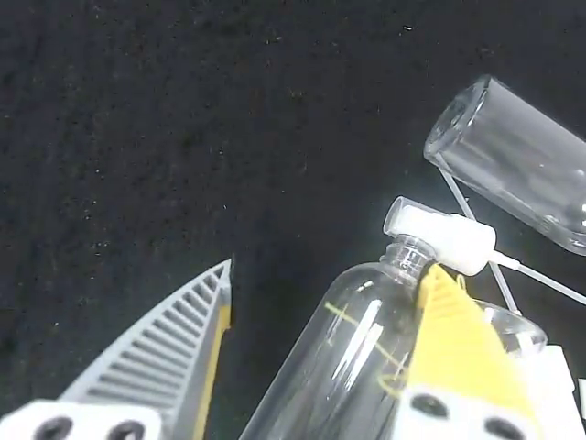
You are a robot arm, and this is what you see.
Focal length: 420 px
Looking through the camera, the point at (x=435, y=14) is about 8.7 inches away.
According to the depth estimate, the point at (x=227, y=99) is 7.5 inches from the camera.
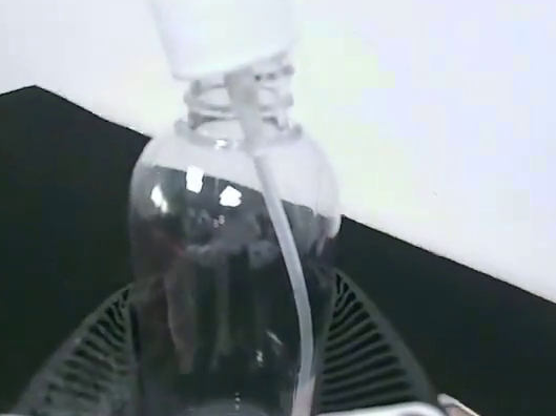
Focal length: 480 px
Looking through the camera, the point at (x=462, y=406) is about 7.6 inches away.
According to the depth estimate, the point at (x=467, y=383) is 8.0 inches from the camera.
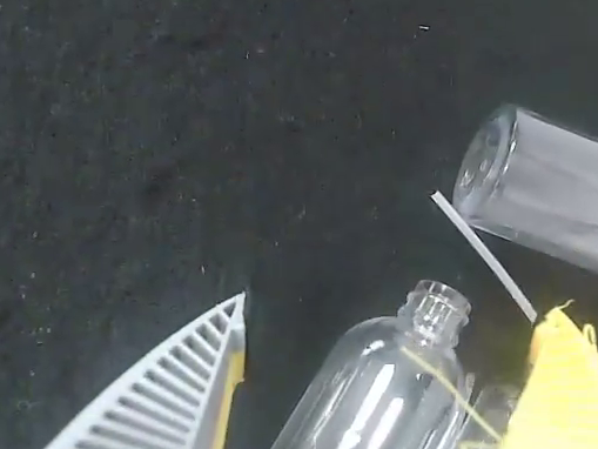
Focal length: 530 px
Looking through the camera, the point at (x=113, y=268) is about 6.9 inches away.
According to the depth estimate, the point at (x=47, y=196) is 7.1 inches from the camera.
